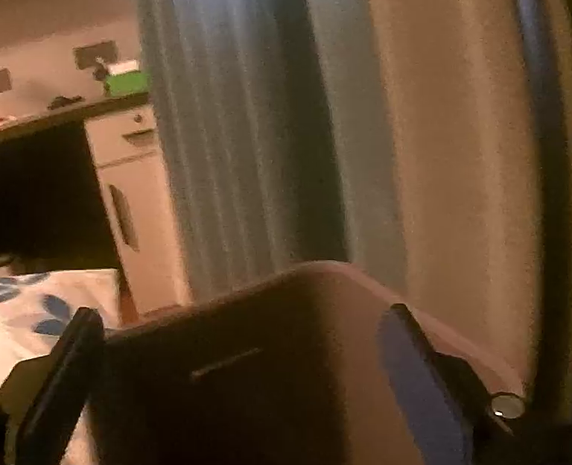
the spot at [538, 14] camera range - 221 mm
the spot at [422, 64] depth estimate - 343 mm
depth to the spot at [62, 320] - 407 mm
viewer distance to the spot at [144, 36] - 1130 mm
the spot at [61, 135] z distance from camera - 1339 mm
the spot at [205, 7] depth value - 656 mm
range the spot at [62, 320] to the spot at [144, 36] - 966 mm
